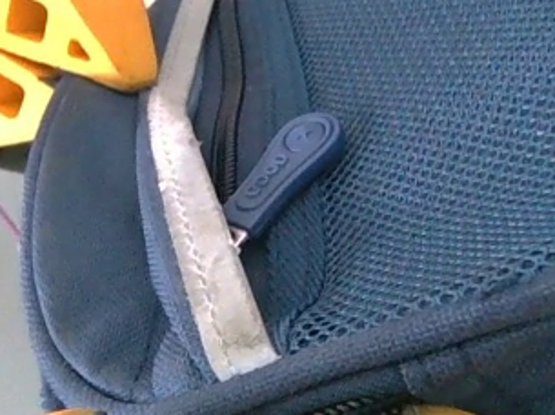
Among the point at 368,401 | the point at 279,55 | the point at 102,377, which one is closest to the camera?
the point at 368,401

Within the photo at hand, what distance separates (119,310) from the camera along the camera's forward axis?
12.6 centimetres

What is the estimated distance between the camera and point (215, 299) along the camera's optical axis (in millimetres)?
113

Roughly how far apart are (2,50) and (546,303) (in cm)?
14.5

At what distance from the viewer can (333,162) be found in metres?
0.126

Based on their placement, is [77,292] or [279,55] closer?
[77,292]

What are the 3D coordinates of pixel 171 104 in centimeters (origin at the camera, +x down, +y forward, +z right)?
(-2.4, 16.4, -2.5)

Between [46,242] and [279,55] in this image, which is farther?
[279,55]

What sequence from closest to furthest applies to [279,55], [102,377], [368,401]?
[368,401] → [102,377] → [279,55]

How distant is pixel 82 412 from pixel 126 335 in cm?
3.4

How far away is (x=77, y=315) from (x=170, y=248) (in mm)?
20

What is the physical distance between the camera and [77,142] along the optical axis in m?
0.153

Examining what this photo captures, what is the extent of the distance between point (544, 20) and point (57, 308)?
0.092 metres

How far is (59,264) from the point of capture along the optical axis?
0.425ft

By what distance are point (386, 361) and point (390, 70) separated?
2.39 inches

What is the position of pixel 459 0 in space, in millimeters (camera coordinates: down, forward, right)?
(-36, 126, 32)

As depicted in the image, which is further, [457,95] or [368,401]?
[457,95]

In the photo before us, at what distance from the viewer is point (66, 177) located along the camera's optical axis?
0.475ft

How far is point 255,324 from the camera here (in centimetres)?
10.9

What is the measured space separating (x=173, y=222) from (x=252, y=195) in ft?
0.048

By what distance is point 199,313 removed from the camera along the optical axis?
11.1 cm

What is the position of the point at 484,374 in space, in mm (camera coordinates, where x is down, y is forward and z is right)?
(19, 85, 24)

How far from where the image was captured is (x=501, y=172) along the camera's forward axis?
10.3cm
